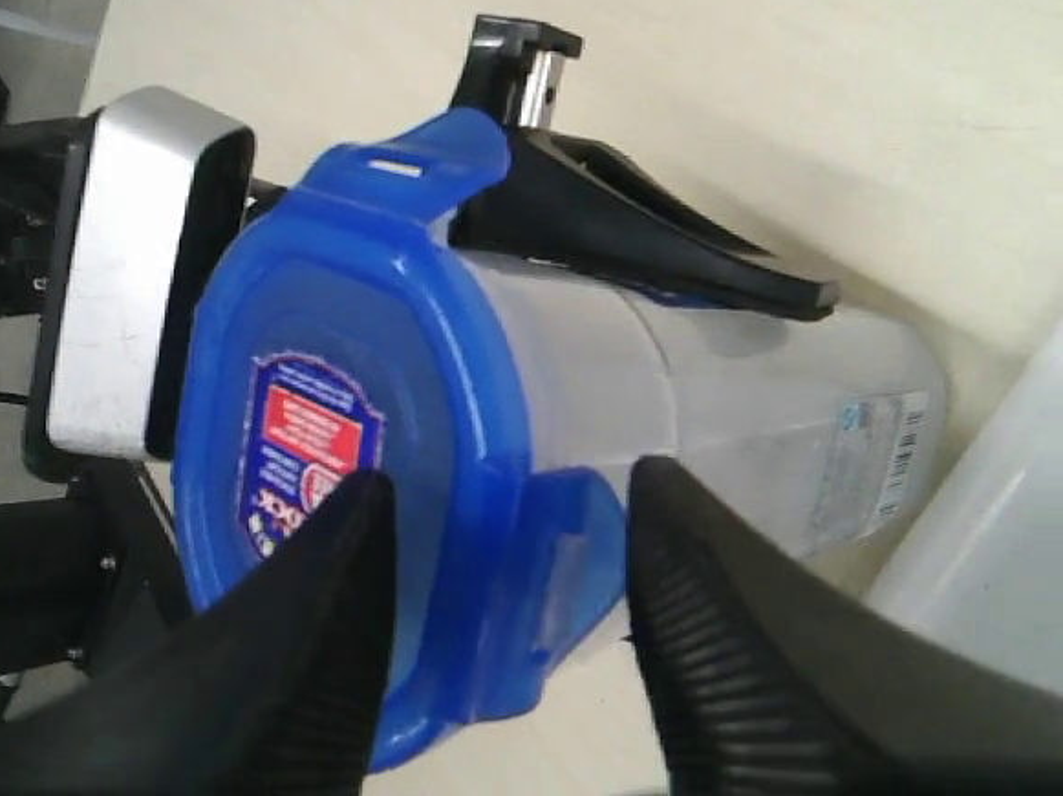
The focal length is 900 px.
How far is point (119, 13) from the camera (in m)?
0.588
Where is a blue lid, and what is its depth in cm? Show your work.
Pixel: (350, 352)
Opposite edges: (293, 191), (460, 724)
Span in pixels = √((460 − 293)² + (724 − 191)²) = 559 px
Physical span ≈ 7.5 cm
Depth = focal length × physical span / span in pixels = 900 × 7.5 / 559 = 12.1 cm
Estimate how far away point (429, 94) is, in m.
0.379
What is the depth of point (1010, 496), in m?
0.225
